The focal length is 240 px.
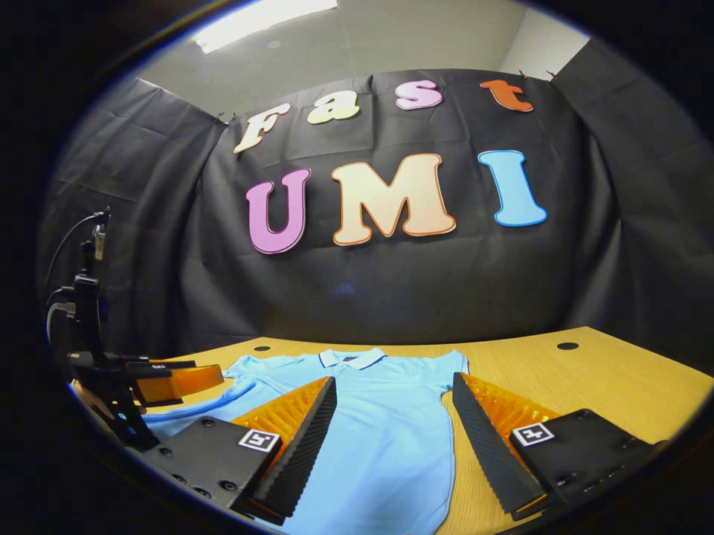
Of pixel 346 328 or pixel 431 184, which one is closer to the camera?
pixel 431 184

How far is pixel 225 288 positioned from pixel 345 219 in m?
0.56

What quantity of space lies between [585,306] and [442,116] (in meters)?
0.87

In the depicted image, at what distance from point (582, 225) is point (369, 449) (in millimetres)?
788

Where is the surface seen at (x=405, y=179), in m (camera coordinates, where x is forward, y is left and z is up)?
(0.660, -0.138, 0.302)

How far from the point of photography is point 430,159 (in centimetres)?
64.1

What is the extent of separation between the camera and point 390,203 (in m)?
0.67

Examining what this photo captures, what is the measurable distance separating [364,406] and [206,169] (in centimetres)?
129.8

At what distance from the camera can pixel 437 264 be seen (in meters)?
0.61

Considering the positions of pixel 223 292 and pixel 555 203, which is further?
pixel 223 292

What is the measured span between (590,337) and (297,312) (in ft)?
2.83

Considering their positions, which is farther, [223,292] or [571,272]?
[223,292]

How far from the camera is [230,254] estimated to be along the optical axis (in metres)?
0.83

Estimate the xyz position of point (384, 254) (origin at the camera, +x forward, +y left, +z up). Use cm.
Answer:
(66.2, -7.5, 4.1)

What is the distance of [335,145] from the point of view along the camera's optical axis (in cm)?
75.8

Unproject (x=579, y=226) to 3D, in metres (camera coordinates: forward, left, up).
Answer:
(0.449, -0.627, 0.146)

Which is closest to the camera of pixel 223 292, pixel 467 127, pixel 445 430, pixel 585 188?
pixel 445 430

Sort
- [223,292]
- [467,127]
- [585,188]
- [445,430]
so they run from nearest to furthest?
[445,430] → [585,188] → [467,127] → [223,292]

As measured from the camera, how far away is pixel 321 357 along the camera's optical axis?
0.55 meters

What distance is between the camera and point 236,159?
904 millimetres

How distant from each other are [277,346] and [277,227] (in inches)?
17.40

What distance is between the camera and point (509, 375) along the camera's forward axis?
12.24 inches

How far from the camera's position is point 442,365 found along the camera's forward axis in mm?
421
